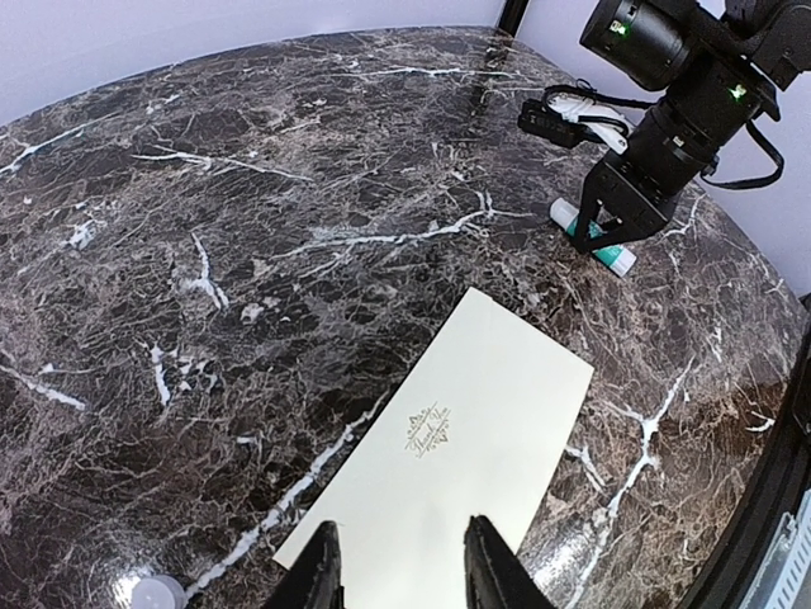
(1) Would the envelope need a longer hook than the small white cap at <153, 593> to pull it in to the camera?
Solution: yes
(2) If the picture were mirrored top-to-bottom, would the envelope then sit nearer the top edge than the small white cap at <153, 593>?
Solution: no
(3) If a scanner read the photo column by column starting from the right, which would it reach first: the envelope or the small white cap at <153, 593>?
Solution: the envelope
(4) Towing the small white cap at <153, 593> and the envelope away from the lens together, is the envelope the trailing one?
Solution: no
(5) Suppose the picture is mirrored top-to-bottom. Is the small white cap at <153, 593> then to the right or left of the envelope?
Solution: left
